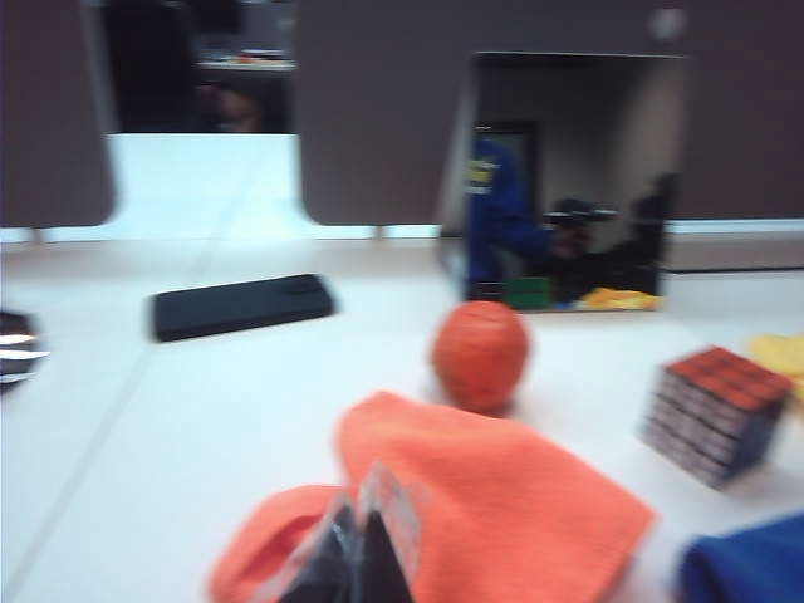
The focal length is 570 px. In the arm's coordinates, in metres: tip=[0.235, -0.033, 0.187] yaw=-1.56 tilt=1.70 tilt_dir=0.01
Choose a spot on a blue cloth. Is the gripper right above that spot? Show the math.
Blue cloth: pixel (751, 565)
Spot straight below the gripper: below the picture
Offset right in the picture ≈ 0.159 m
Offset up in the picture ≈ 0.121 m
Picture right, in the arm's axes = (cos(yaw), sin(yaw)) = (cos(-1.56), sin(-1.56)) = (0.011, -1.000)
Picture up, in the arm's axes = (-sin(yaw), cos(yaw)) = (1.000, 0.011)
Move = offset right × picture right + offset up × picture up = 0.159 × (0.011, -1.000) + 0.121 × (1.000, 0.011) = (0.123, -0.158) m
Target = tip + move = (0.235, -0.033) + (0.123, -0.158) = (0.358, -0.191) m
Length of the move = √(0.123² + (-0.158)²) = 0.200 m
Lined up (within 0.02 m)? 0.200 ≥ 0.02, so no
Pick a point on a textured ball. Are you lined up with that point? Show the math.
Textured ball: pixel (479, 357)
Spot straight below the gripper: below the picture
Offset right in the picture ≈ 0.049 m
Offset up in the picture ≈ 0.253 m
Picture right, in the arm's axes = (cos(yaw), sin(yaw)) = (cos(-1.56), sin(-1.56)) = (0.011, -1.000)
Picture up, in the arm's axes = (-sin(yaw), cos(yaw)) = (1.000, 0.011)
Move = offset right × picture right + offset up × picture up = 0.049 × (0.011, -1.000) + 0.253 × (1.000, 0.011) = (0.254, -0.046) m
Target = tip + move = (0.235, -0.033) + (0.254, -0.046) = (0.489, -0.079) m
Length of the move = √(0.254² + (-0.046)²) = 0.258 m
Lined up (within 0.02 m)? 0.258 ≥ 0.02, so no
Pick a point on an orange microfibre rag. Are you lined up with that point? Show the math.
Orange microfibre rag: pixel (523, 524)
Spot straight below the gripper: below the picture
Offset right in the picture ≈ 0.058 m
Offset up in the picture ≈ 0.136 m
Picture right, in the arm's axes = (cos(yaw), sin(yaw)) = (cos(-1.56), sin(-1.56)) = (0.011, -1.000)
Picture up, in the arm's axes = (-sin(yaw), cos(yaw)) = (1.000, 0.011)
Move = offset right × picture right + offset up × picture up = 0.058 × (0.011, -1.000) + 0.136 × (1.000, 0.011) = (0.137, -0.057) m
Target = tip + move = (0.235, -0.033) + (0.137, -0.057) = (0.372, -0.090) m
Length of the move = √(0.137² + (-0.057)²) = 0.148 m
Lined up (within 0.02 m)? 0.148 ≥ 0.02, so no
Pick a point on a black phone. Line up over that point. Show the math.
Black phone: pixel (207, 310)
Spot straight below the gripper: below the picture
Offset right in the picture ≈ -0.177 m
Offset up in the picture ≈ 0.395 m
Picture right, in the arm's axes = (cos(yaw), sin(yaw)) = (cos(-1.56), sin(-1.56)) = (0.011, -1.000)
Picture up, in the arm's axes = (-sin(yaw), cos(yaw)) = (1.000, 0.011)
Move = offset right × picture right + offset up × picture up = -0.177 × (0.011, -1.000) + 0.395 × (1.000, 0.011) = (0.393, 0.181) m
Target = tip + move = (0.235, -0.033) + (0.393, 0.181) = (0.628, 0.148) m
Length of the move = √(0.393² + 0.181²) = 0.433 m
Lined up to begin with (within 0.02 m)? 0.433 ≥ 0.02, so no
